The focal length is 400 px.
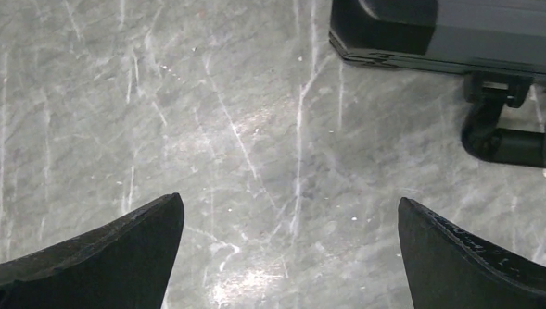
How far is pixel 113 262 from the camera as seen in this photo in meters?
0.099

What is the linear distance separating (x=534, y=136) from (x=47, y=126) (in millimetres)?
358

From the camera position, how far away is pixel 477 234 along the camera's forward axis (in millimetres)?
289

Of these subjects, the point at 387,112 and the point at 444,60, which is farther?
the point at 387,112

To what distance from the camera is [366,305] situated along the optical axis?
12.02 inches

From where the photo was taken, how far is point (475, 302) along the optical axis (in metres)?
0.079

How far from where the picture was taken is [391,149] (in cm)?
29.2

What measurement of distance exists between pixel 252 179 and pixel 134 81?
116mm

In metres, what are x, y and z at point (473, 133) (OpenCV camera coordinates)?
(0.135, -0.014, 0.258)

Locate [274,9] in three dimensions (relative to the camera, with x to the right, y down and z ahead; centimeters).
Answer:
(0.2, -10.6, 29.3)

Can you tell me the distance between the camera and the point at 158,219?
0.128 meters

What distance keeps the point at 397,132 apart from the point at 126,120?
0.205 m

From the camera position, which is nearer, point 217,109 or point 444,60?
point 444,60

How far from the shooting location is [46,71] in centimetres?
32.1

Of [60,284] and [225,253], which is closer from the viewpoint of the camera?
[60,284]

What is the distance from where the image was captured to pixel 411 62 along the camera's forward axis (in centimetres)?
23.4

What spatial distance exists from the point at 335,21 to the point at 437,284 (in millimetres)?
144

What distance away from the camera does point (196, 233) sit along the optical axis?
1.042 feet

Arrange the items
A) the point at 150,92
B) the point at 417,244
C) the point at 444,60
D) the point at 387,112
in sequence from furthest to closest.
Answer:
the point at 150,92, the point at 387,112, the point at 444,60, the point at 417,244

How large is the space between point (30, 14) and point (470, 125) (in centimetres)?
33.3

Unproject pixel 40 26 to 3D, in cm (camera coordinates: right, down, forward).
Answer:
(-17.6, -9.8, 31.8)

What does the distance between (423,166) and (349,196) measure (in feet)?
0.194

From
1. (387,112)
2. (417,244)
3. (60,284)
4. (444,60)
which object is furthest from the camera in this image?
(387,112)
